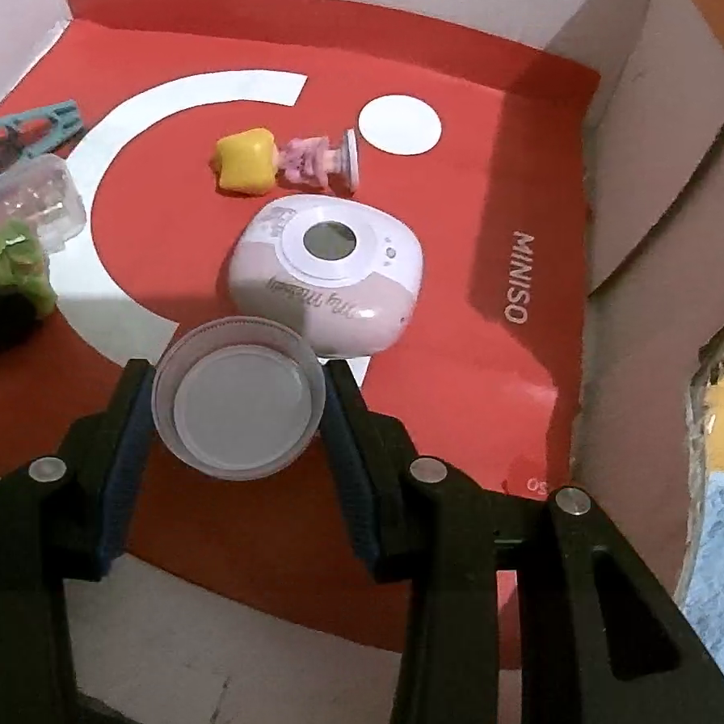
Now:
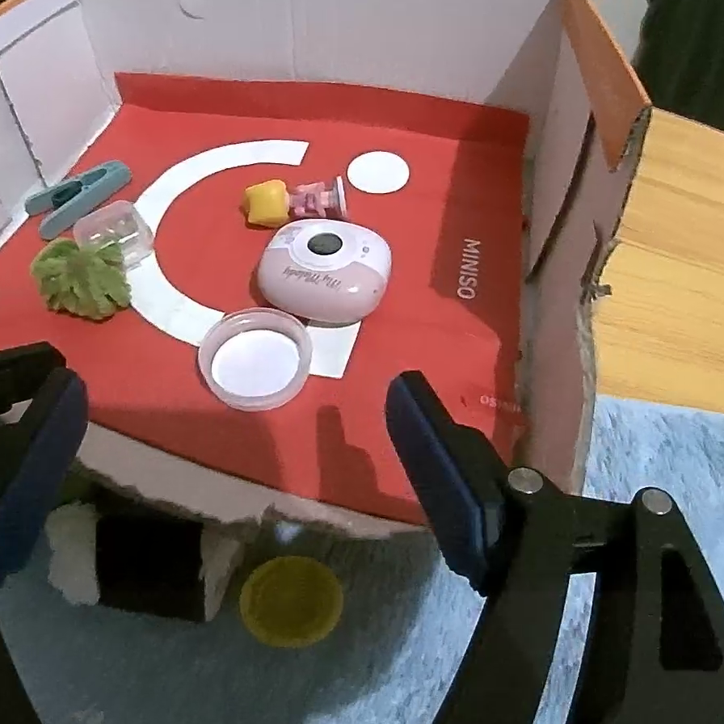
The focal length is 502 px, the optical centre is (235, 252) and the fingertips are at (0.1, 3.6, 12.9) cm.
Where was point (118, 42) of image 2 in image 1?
out of view
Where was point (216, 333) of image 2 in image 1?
[181, 353]
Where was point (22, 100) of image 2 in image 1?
out of view
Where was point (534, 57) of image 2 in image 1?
out of view
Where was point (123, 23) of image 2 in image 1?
out of view
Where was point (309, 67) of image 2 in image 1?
out of view
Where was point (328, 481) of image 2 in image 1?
[326, 592]
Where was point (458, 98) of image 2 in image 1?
[509, 37]
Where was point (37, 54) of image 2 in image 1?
out of view
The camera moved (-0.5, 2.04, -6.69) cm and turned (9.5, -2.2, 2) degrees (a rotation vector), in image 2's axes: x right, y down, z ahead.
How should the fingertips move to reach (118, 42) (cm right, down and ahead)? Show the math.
Match in image 1: out of view, so can't triangulate
Depth by eye ≈ 30.0 cm
Right of the camera ≈ -7.6 cm
Down from the camera ≈ -13.6 cm
From the fingertips = (right, down, depth) - fingertips = (-7.6, -13.6, 30.0) - (0.1, 3.6, 12.9) = (-7.7, -17.2, 17.1) cm
Would closing now pinch that exact spot? no
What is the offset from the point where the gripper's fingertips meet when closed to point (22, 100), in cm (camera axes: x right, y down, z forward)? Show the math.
Match in image 1: out of view, so can't triangulate
Depth by eye ≈ 26.1 cm
Right of the camera ≈ -12.3 cm
Down from the camera ≈ -8.7 cm
From the fingertips = (right, down, depth) - fingertips = (-12.3, -8.7, 26.1) - (0.1, 3.6, 12.9) = (-12.4, -12.3, 13.2) cm
Would closing now pinch that exact spot? no
